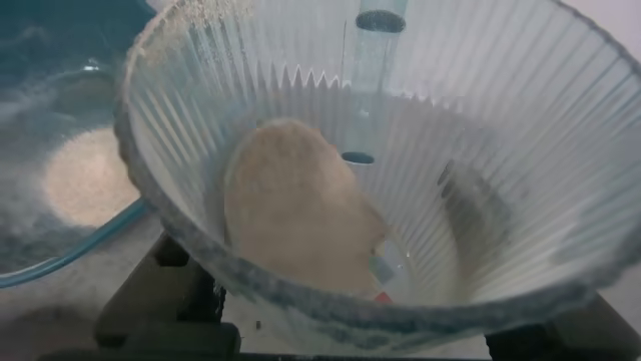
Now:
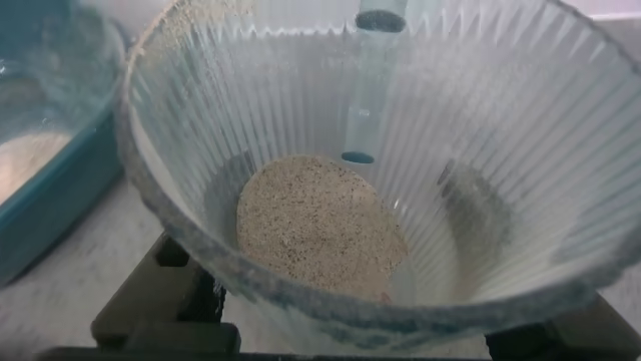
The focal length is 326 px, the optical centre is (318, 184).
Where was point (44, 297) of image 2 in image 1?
[115, 269]
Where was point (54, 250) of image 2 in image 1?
[124, 231]
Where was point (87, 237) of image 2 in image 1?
[152, 225]
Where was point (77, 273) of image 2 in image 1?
[143, 254]
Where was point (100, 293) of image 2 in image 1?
hidden
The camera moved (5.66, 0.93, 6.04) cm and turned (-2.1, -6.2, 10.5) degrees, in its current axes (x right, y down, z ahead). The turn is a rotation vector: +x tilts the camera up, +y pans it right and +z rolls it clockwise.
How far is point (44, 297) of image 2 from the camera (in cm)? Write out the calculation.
Match in image 1: (115, 269)
Lens distortion: small
Corrected for the turn = (115, 269) rotated by (2.1, 6.2, -10.5) degrees = (179, 282)
Disparity in x = 179 - 44 = 135 px
Pixels from centre = 179 - 318 = -139 px
Depth = (focal length · move right - pixels from centre · move ahead) / disparity = (326 · 5.66 - (-139) · 6.04) / 135 = (1845.16 - (-839.56)) / 135 = 2684.72 / 135 = 19.9 cm
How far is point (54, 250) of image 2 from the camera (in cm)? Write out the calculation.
Match in image 1: (124, 231)
Lens distortion: small
Corrected for the turn = (124, 231) rotated by (2.1, 6.2, -10.5) degrees = (180, 246)
Disparity in x = 180 - 54 = 126 px
Pixels from centre = 180 - 318 = -138 px
Depth = (focal length · move right - pixels from centre · move ahead) / disparity = (326 · 5.66 - (-138) · 6.04) / 126 = (1845.16 - (-833.52)) / 126 = 2678.68 / 126 = 21.3 cm
